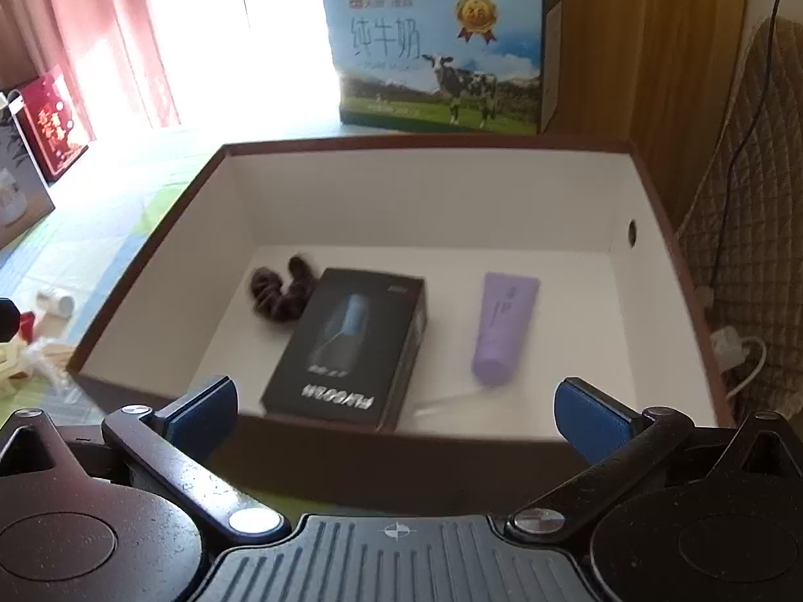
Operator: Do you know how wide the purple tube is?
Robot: 0.035 metres
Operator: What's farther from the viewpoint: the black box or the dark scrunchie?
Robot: the dark scrunchie
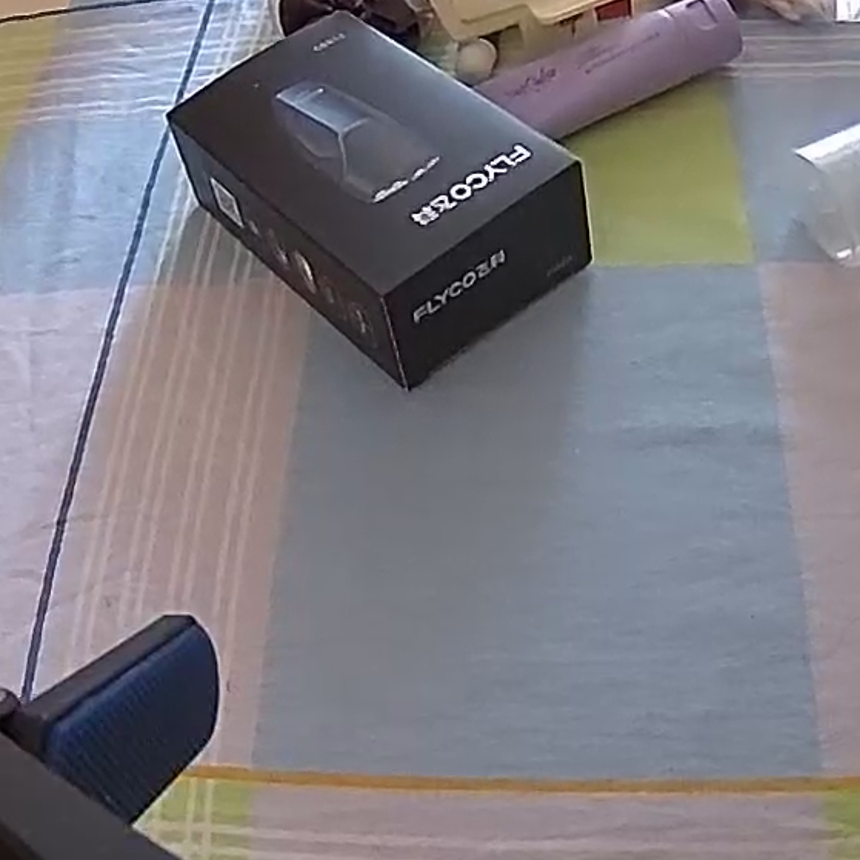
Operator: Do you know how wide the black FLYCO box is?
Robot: 0.085 metres
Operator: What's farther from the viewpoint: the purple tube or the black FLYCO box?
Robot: the purple tube
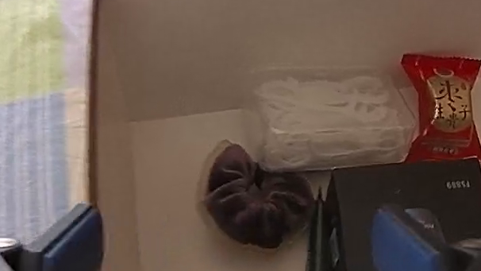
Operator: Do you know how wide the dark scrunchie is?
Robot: 0.052 metres
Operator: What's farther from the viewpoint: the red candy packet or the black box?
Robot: the red candy packet
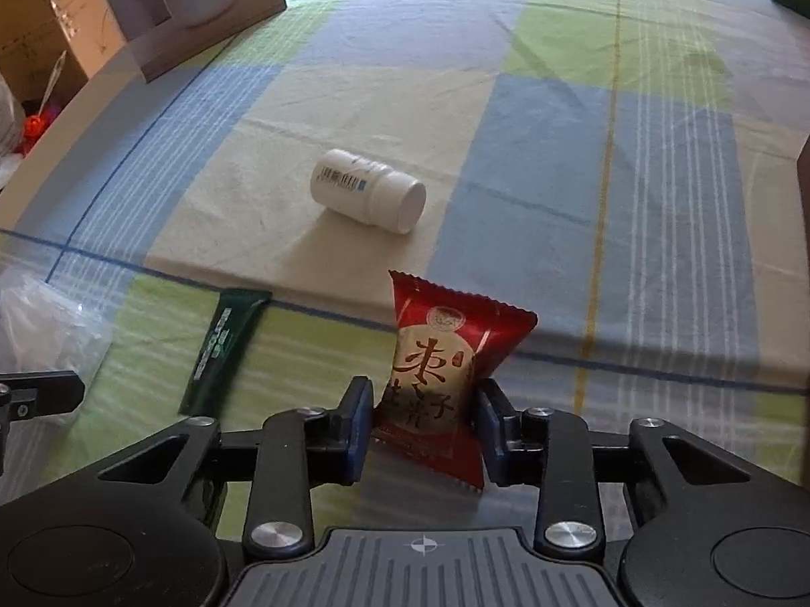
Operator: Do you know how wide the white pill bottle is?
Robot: 0.026 metres
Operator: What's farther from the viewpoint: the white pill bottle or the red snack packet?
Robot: the white pill bottle
